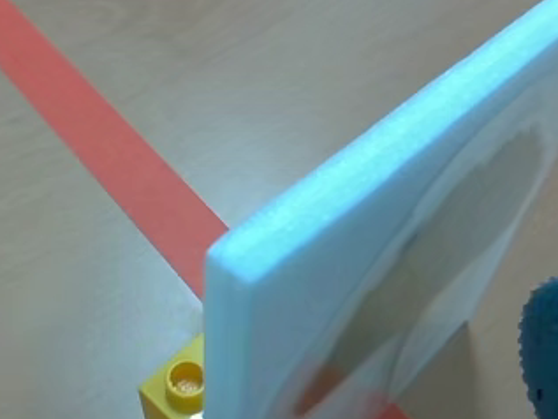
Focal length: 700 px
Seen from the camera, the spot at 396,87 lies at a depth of 21.6cm.
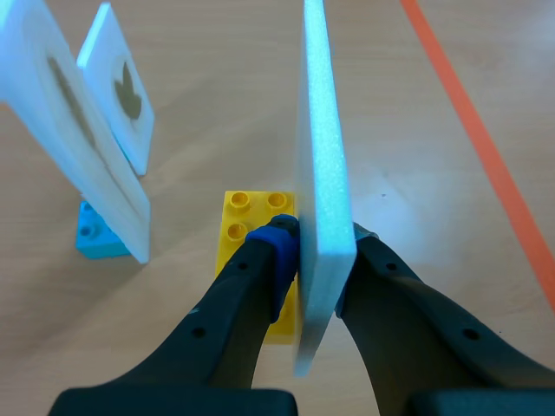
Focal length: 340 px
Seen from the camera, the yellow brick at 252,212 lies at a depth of 16.8cm.
